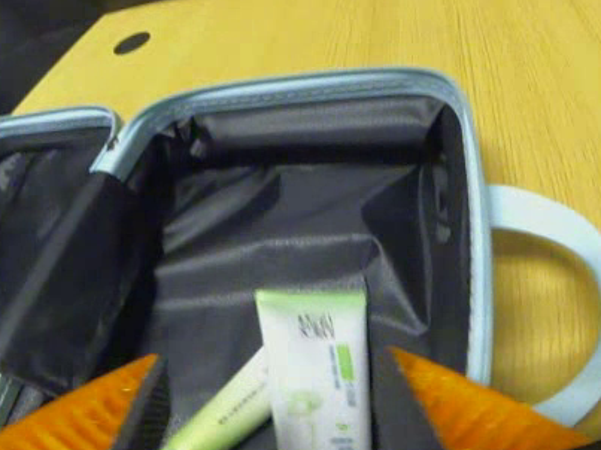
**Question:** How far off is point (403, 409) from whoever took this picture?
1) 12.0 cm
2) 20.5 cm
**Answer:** 1

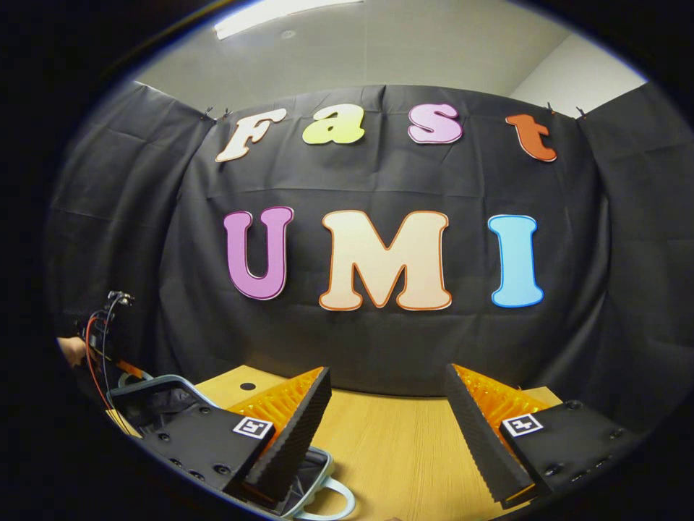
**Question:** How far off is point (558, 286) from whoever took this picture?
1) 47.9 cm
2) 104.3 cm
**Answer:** 1

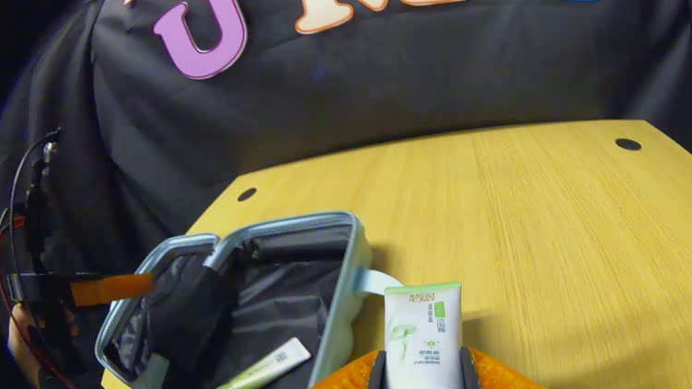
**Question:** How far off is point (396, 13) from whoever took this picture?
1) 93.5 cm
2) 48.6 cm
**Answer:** 2

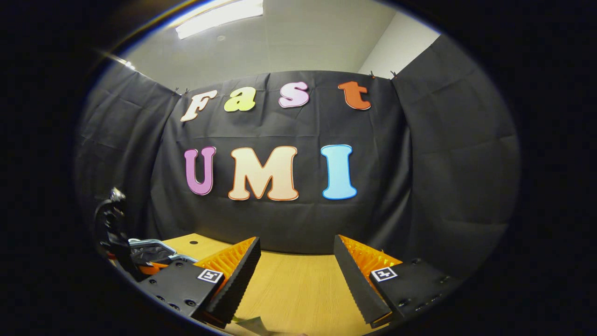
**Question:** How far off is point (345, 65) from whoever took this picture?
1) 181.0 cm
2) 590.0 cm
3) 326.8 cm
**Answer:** 1

